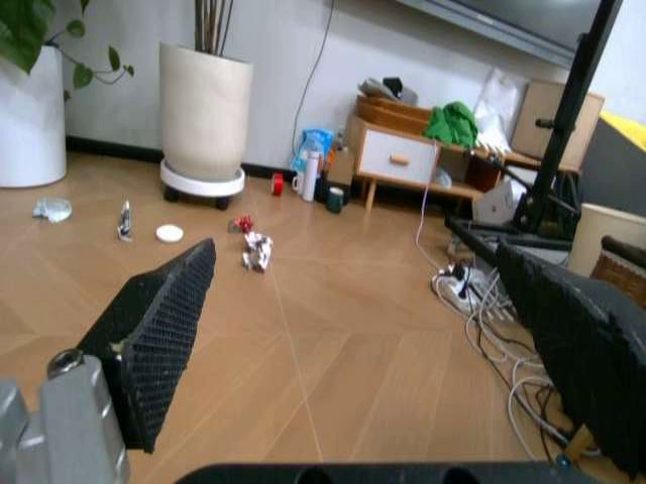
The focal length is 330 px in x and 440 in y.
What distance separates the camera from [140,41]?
5.469ft

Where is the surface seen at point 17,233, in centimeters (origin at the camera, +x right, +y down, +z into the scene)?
(-99.0, -2.5, 105.1)

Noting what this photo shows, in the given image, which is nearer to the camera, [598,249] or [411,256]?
[598,249]

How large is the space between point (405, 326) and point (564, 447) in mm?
476

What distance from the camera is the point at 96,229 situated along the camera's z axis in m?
1.174

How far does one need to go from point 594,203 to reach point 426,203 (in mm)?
1222

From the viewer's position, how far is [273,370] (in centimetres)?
83.0

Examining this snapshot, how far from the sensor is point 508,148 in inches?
89.73

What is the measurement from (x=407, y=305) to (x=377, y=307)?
0.438ft

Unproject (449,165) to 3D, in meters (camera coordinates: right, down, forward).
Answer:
(0.940, -0.420, 2.322)

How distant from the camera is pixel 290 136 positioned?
2.015 meters

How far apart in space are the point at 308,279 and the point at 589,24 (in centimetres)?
253.0

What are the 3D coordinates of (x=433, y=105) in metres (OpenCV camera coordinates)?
(0.790, -0.716, 2.226)

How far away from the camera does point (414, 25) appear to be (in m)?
2.034

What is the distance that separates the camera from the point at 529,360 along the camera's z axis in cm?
107.2

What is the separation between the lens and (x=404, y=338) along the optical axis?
1.047 m

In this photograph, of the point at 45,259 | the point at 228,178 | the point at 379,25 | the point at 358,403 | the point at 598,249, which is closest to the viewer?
the point at 358,403

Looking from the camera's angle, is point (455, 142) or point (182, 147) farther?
point (455, 142)

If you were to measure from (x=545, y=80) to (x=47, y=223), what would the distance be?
3.083 m

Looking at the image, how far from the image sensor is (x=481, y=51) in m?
2.206

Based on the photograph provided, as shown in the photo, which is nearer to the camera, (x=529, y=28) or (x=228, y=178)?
(x=228, y=178)

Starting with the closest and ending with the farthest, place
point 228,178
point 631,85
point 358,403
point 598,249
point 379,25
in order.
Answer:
point 358,403 → point 598,249 → point 228,178 → point 379,25 → point 631,85

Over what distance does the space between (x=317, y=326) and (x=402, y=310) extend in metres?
0.357
